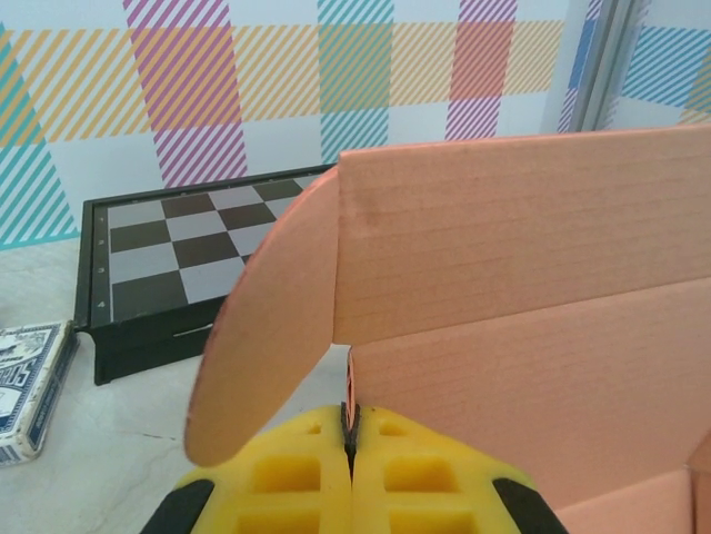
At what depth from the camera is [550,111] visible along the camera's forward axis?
63.8cm

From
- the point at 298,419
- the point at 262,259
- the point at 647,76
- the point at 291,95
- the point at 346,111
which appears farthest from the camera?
the point at 647,76

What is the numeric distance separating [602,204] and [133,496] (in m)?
0.216

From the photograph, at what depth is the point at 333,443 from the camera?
72mm

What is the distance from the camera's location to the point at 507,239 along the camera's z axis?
0.276 feet

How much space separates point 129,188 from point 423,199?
1.391 feet

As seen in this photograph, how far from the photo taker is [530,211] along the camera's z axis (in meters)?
0.083

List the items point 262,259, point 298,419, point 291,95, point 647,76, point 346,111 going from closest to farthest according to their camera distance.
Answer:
point 262,259
point 298,419
point 291,95
point 346,111
point 647,76

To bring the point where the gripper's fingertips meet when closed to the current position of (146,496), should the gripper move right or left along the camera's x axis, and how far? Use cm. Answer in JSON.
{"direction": "left", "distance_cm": 9.2}

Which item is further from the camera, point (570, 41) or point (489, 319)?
point (570, 41)

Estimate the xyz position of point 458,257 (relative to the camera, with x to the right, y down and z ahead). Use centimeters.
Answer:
(2.1, -0.2, 8.2)

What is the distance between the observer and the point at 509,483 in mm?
61

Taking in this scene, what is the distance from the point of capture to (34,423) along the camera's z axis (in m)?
0.211

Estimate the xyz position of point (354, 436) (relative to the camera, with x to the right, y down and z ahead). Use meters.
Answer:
(0.001, 0.029, 0.075)

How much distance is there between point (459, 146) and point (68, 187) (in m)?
0.434

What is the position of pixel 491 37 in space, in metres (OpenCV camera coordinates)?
(0.175, -0.284, 0.532)

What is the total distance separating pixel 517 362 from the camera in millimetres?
105

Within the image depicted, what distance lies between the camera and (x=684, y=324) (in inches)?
4.70

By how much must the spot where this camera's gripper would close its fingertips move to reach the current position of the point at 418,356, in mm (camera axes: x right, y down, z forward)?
(14, -16, 0)

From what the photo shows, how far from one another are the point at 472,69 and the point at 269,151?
0.278 metres

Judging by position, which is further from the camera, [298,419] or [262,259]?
[298,419]

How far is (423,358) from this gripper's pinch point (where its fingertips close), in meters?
0.022

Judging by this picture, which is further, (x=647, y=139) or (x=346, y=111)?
(x=346, y=111)

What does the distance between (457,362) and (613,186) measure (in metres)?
0.049

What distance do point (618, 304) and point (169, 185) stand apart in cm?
42.9

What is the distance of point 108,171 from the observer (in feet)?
1.340

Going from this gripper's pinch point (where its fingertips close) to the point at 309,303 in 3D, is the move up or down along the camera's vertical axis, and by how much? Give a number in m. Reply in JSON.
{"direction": "up", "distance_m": 0.029}
